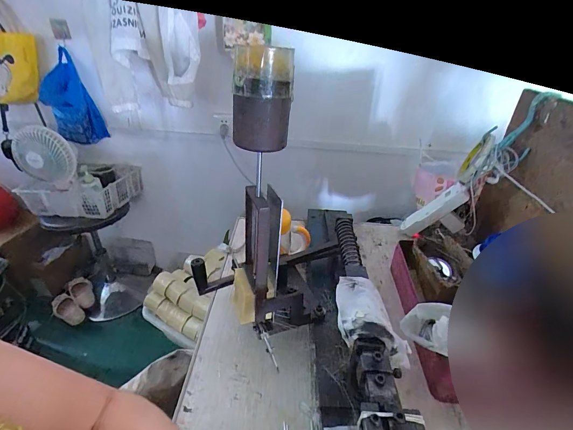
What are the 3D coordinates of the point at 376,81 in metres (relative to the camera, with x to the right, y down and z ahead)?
(0.250, -0.371, 0.870)

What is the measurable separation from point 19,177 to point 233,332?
132.0cm

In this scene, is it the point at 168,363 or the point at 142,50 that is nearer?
the point at 168,363

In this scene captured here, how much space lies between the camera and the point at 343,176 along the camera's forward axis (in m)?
1.25

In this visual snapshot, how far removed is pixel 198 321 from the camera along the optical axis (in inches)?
29.48

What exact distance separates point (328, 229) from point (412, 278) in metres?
0.19

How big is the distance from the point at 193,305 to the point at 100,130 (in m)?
0.92

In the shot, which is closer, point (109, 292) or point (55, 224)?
point (55, 224)

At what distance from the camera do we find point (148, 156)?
1.35 metres

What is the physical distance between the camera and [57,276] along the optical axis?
1.40 metres

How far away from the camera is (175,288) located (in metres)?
0.78

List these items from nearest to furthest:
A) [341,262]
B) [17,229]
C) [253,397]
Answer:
[253,397] < [341,262] < [17,229]

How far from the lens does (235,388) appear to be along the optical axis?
0.45 m

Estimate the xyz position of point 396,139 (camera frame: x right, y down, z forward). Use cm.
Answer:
(35.6, -24.6, 101.7)

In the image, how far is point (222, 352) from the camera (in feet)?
1.62

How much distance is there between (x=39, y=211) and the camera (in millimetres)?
1166

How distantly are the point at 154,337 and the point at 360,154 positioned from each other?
1.12 metres

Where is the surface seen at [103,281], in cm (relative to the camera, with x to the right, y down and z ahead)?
(-83.2, 29.9, 142.1)

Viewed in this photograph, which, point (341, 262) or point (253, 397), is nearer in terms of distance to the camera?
point (253, 397)

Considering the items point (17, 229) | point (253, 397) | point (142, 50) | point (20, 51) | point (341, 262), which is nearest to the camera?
point (253, 397)

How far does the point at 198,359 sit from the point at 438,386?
0.35m

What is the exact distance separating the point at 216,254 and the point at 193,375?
485 millimetres

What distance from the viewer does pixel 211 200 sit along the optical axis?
54.58 inches
